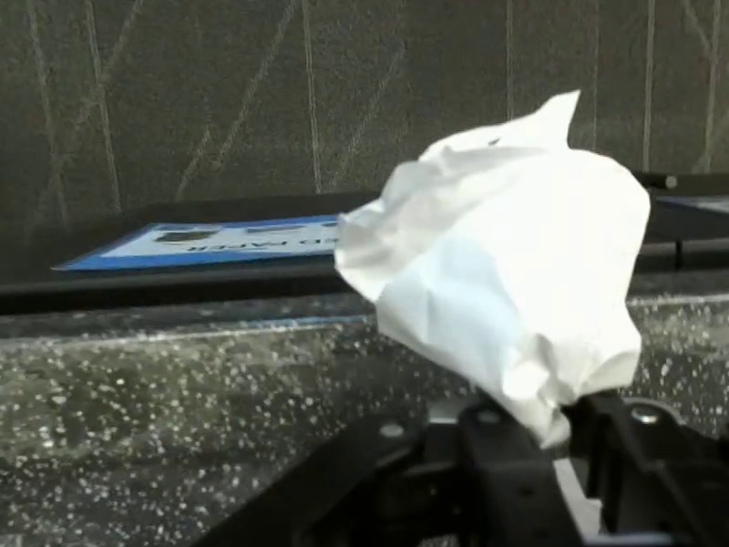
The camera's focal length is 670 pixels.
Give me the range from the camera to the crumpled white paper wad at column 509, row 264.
5.4 inches
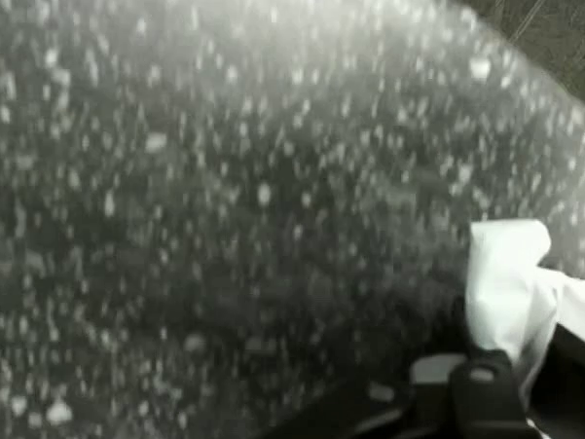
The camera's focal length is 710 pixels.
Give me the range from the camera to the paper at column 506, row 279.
6.0 inches
